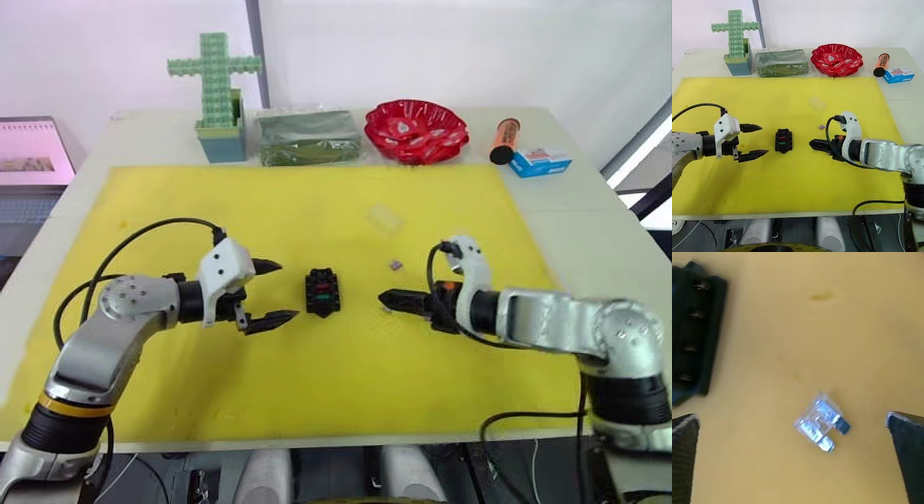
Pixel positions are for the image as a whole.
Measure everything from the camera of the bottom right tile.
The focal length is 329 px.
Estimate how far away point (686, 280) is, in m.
0.168
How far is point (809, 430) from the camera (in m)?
0.136
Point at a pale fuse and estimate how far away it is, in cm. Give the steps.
Position in the image: (820, 424)
Opposite edges: (810, 439), (837, 407)
Size in pixels = sqrt((837 - 810)^2 + (439 - 407)^2) = 42 px
Real size ≈ 1.7 cm
Depth = focal length * real size / size in pixels = 329 * 1.7 / 42 = 13.3 cm
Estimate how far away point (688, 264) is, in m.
0.185
